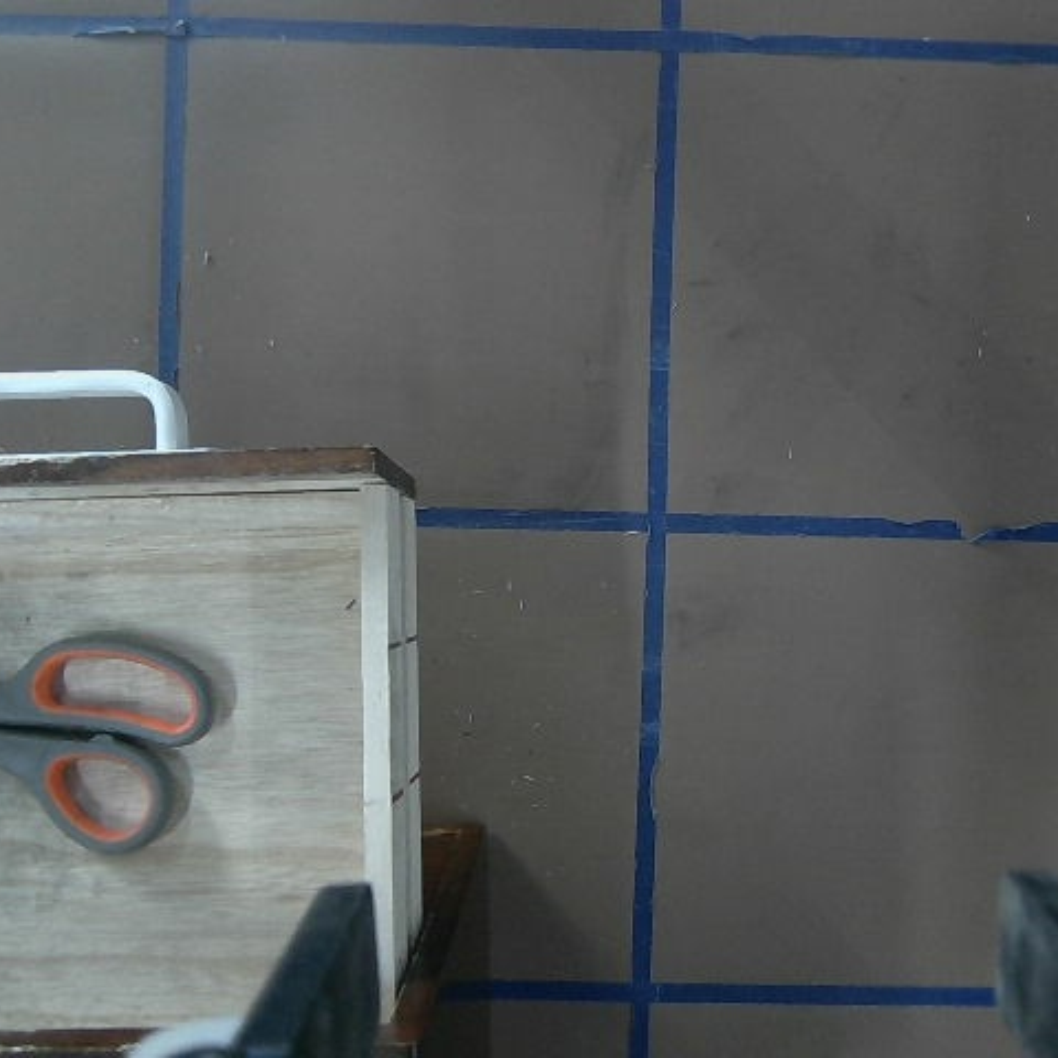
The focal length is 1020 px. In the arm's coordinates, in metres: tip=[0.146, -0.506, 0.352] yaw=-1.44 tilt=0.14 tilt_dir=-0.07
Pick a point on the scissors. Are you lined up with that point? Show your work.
Scissors: pixel (67, 743)
Spot straight below the gripper: (616, 673)
Offset right in the picture ≈ -0.207 m
Offset up in the picture ≈ -0.009 m
Picture right, in the arm's axes = (cos(yaw), sin(yaw)) = (cos(-1.44), sin(-1.44)) = (0.130, -0.991)
Picture up, in the arm's axes = (-sin(yaw), cos(yaw)) = (0.991, 0.130)
Move = offset right × picture right + offset up × picture up = -0.207 × (0.130, -0.991) + (-0.009) × (0.991, 0.130) = (-0.036, 0.204) m
New position = tip + move = (0.146, -0.506) + (-0.036, 0.204) = (0.110, -0.302) m
Length of the move = √((-0.036)² + 0.204²) = 0.207 m
Lined up (within 0.02 m)? 0.207 ≥ 0.02, so no
